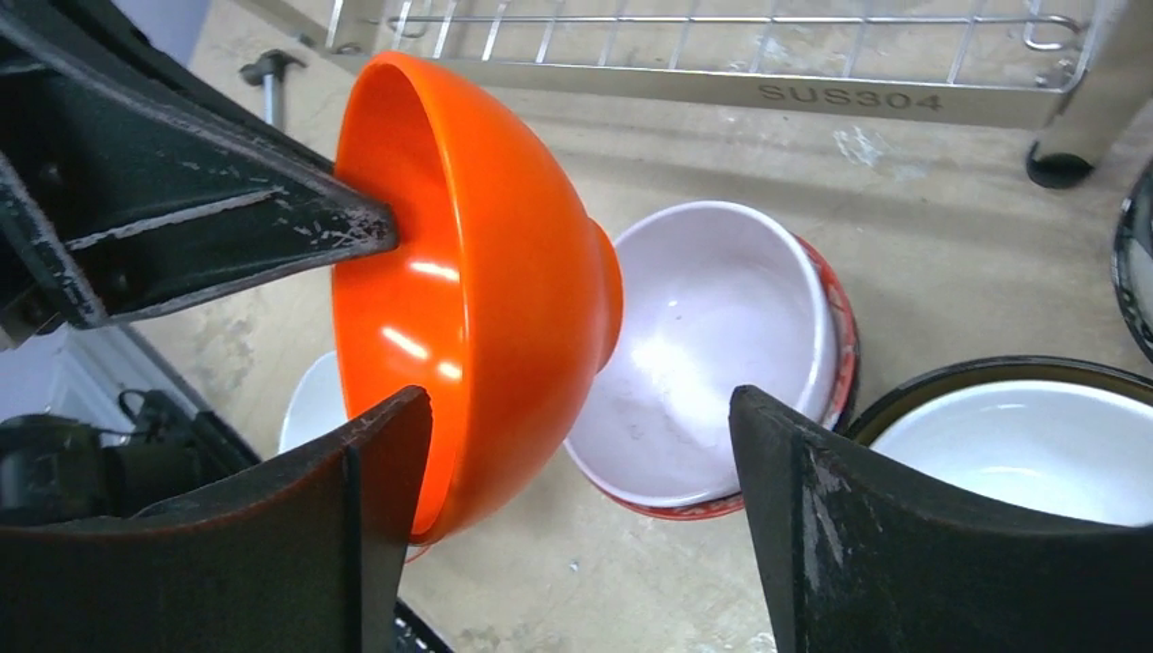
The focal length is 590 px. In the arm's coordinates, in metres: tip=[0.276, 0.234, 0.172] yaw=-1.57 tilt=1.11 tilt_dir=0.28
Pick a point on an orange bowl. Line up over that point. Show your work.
Orange bowl: at (477, 313)
Spot straight below the gripper: (711, 403)
Gap right in the image ≈ 0.011 m (measured in the arm's xy plane; from this camera angle, the point appears left of the landing spot)
Gap up in the image ≈ 0.013 m
Image right, in the arm's axes = (cos(yaw), sin(yaw)) = (cos(-1.57), sin(-1.57)) = (0.001, -1.000)
Image up, in the arm's axes = (-sin(yaw), cos(yaw)) = (1.000, 0.001)
Move = gap right × image right + gap up × image up = 0.011 × (0.001, -1.000) + 0.013 × (1.000, 0.001) = (0.013, -0.011) m
New position = tip + move = (0.276, 0.234) + (0.013, -0.011) = (0.289, 0.223) m
Length of the move = √(0.013² + (-0.011)²) = 0.017 m
Already lined up (within 0.02 m)? 0.017 < 0.02, so yes
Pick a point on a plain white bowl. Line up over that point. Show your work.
Plain white bowl: at (726, 327)
Spot straight below the gripper: (711, 403)
Gap right in the image ≈ 0.006 m
Gap up in the image ≈ 0.032 m
Image right, in the arm's axes = (cos(yaw), sin(yaw)) = (cos(-1.57), sin(-1.57)) = (0.001, -1.000)
Image up, in the arm's axes = (-sin(yaw), cos(yaw)) = (1.000, 0.001)
Move = gap right × image right + gap up × image up = 0.006 × (0.001, -1.000) + 0.032 × (1.000, 0.001) = (0.032, -0.006) m
New position = tip + move = (0.276, 0.234) + (0.032, -0.006) = (0.308, 0.228) m
Length of the move = √(0.032² + (-0.006)²) = 0.033 m
Already lined up (within 0.02 m)? 0.033 ≥ 0.02, so no
